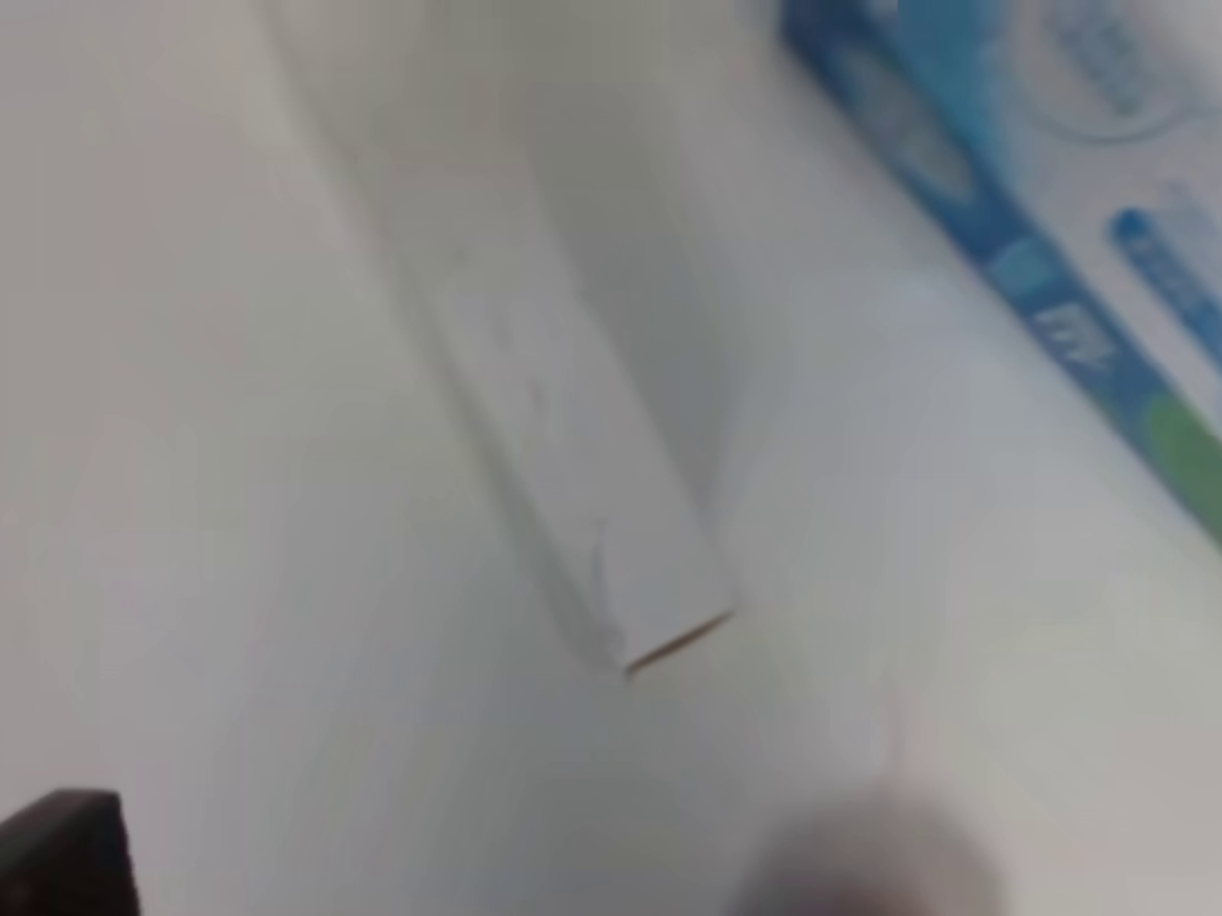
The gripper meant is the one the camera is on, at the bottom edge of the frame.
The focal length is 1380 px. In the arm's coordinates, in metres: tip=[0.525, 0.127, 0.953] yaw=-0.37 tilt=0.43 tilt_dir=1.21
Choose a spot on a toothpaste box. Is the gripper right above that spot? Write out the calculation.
Toothpaste box: at (1157, 250)
Spot straight below the gripper: (665, 695)
Offset right in the image: about 0.093 m
Offset up in the image: about 0.092 m
Image right, in the arm's axes = (cos(yaw), sin(yaw)) = (cos(-0.37), sin(-0.37)) = (0.932, -0.362)
Image up, in the arm's axes = (-sin(yaw), cos(yaw)) = (0.362, 0.932)
Move = offset right * image right + offset up * image up = 0.093 * (0.932, -0.362) + 0.092 * (0.362, 0.932) = (0.120, 0.052) m
New position = tip + move = (0.525, 0.127) + (0.120, 0.052) = (0.645, 0.179) m
Distance to move = sqrt(0.120^2 + 0.052^2) = 0.131 m
Lined up (within 0.02 m)? 0.131 >= 0.02, so no
